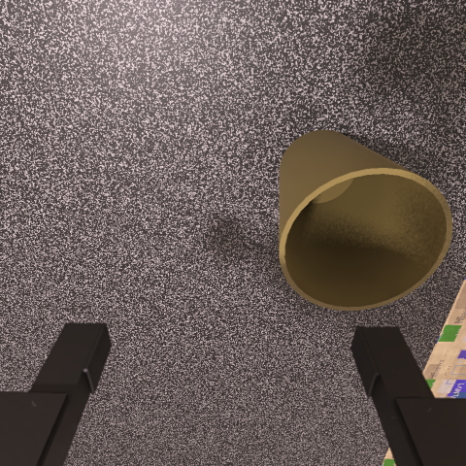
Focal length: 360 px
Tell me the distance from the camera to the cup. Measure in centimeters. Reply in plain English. 26.6 cm or so.
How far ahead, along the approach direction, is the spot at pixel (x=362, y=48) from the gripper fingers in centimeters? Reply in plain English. The spot at pixel (x=362, y=48) is 18.2 cm ahead.
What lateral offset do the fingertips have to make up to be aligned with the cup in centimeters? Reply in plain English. My estimate is 9.1 cm to the right.
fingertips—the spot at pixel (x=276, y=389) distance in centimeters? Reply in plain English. Looks like 34.2 cm.
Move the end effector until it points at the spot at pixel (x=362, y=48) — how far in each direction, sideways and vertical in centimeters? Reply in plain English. 8.7 cm to the right and 7.9 cm up, roughly.
